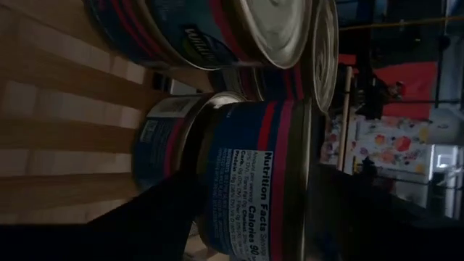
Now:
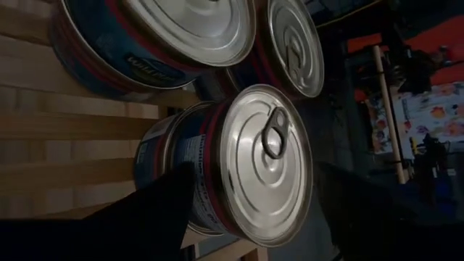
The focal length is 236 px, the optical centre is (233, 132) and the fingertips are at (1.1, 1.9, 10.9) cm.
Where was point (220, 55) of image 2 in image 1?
[278, 55]
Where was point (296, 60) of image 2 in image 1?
[319, 71]
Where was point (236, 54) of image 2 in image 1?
[287, 57]
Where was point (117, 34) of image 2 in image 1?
[194, 1]
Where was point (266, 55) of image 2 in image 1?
[300, 62]
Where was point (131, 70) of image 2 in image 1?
[181, 41]
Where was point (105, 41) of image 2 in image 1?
[169, 1]
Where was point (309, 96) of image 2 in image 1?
[321, 109]
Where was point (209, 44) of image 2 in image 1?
[272, 41]
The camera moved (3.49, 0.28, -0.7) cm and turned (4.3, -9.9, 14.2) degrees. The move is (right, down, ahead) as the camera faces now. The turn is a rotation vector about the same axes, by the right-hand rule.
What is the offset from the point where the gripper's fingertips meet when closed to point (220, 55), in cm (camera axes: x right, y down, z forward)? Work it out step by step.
Same point in image 1: (278, 55)
Lens distortion: small
With the camera's turn undone = (278, 55) rotated by (-4.3, 9.9, -14.2) degrees = (301, 57)
Parallax in x = 301 − 220 = 81 px
Pixels from centre = 301 − 233 = 68 px
Depth = (focal length × move right − pixels from centre × move ahead) ÷ parallax = (236 × 3.49 − 68 × (-0.7)) ÷ 81 = (823.64 − (-47.6)) ÷ 81 = 871.24 ÷ 81 = 10.8 cm
Right of the camera = (x − centre x) × depth ÷ focal length = (220 − 233) × 10.8 ÷ 236 = -0.6 cm
Down from the camera = (y − centre y) × depth ÷ focal length = (55 − 132) × 10.8 ÷ 236 = -3.5 cm
Offset = (right, down, depth) − fingertips = (-0.6, -3.5, 10.8) − (1.1, 1.9, 10.9) = (-1.7, -5.4, -0.1) cm
Is that point where the fingertips would close? no
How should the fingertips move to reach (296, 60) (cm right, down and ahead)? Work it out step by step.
Same point in image 1: (319, 71)
Lens distortion: small
With the camera's turn undone = (319, 71) rotated by (-4.3, 9.9, -14.2) degrees = (349, 60)
Parallax in x = 349 − 296 = 53 px
Pixels from centre = 349 − 233 = 116 px
Depth = (focal length × move right − pixels from centre × move ahead) ÷ parallax = (236 × 3.49 − 116 × (-0.7)) ÷ 53 = (823.64 − (-81.2)) ÷ 53 = 904.84 ÷ 53 = 17.1 cm
Right of the camera = (x − centre x) × depth ÷ focal length = (296 − 233) × 17.1 ÷ 236 = 4.6 cm
Down from the camera = (y − centre y) × depth ÷ focal length = (60 − 132) × 17.1 ÷ 236 = -5.2 cm
Offset = (right, down, depth) − fingertips = (4.6, -5.2, 17.1) − (1.1, 1.9, 10.9) = (3.5, -7.1, 6.2) cm
Is that point where the fingertips would close? no
